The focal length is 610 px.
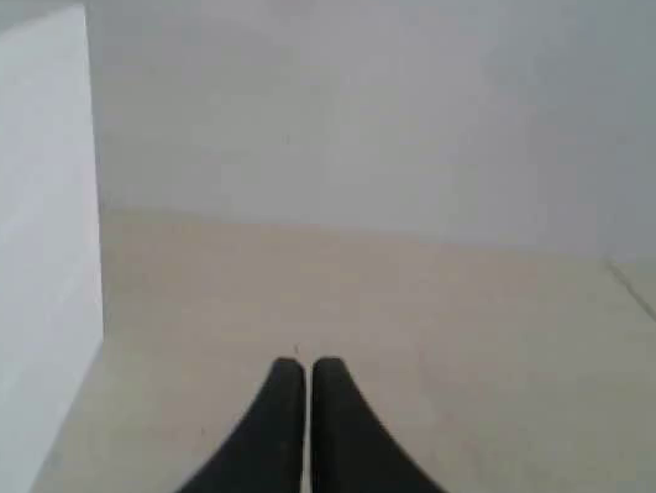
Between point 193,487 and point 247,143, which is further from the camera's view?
point 247,143

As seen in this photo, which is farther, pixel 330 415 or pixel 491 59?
pixel 491 59

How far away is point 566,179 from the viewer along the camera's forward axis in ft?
1.91

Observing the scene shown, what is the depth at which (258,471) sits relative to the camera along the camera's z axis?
0.08 m

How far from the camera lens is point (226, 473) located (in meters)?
0.08

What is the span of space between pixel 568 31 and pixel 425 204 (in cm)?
19.1

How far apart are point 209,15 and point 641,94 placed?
38.1 cm

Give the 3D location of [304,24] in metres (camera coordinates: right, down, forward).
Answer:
(-0.020, -0.187, 0.510)

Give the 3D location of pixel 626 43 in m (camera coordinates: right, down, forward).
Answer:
(0.254, -0.172, 0.524)

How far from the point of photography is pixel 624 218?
23.64 inches

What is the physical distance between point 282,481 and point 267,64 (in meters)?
0.49

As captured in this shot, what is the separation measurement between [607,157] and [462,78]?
159mm

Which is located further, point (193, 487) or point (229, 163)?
point (229, 163)

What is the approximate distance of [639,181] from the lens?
0.58 m

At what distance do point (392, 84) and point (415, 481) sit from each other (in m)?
0.49

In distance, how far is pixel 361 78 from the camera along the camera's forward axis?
0.53m

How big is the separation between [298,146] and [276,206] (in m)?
0.07

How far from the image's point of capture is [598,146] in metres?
0.57

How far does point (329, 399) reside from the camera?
3.88 inches

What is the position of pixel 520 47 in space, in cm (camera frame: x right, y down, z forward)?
(16.4, -17.0, 52.4)

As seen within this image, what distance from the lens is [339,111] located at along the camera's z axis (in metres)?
0.55
